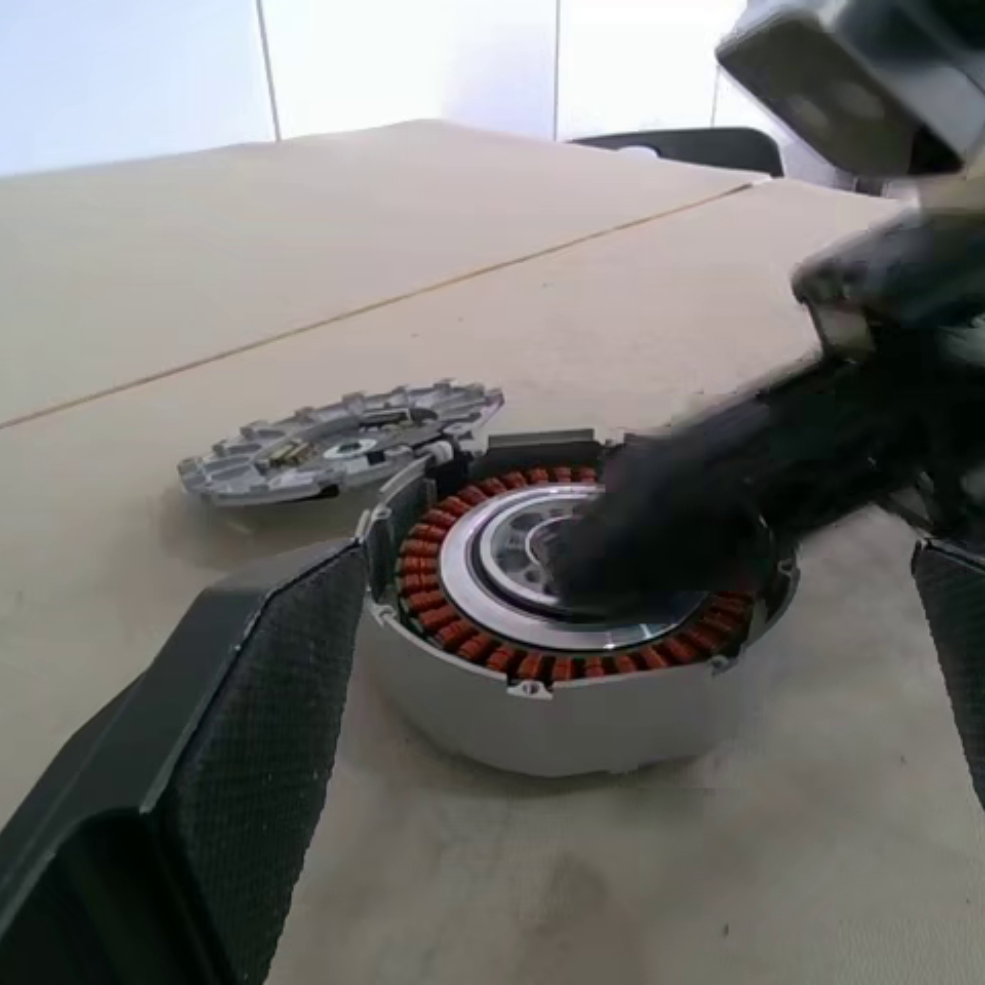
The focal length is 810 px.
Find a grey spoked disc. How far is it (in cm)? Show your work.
Position in the image: (351, 442)
Endpoints: (188, 490), (501, 397)
Apparent size = sqrt((501 - 188)**2 + (490 - 397)**2) = 327 px
Physical size ~ 8.1 cm
Distance from the camera = focal length * physical size / apparent size = 810 * 8.1 / 327 = 20.1 cm
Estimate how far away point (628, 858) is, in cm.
12.4
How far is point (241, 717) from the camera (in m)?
0.065
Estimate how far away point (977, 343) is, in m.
0.124
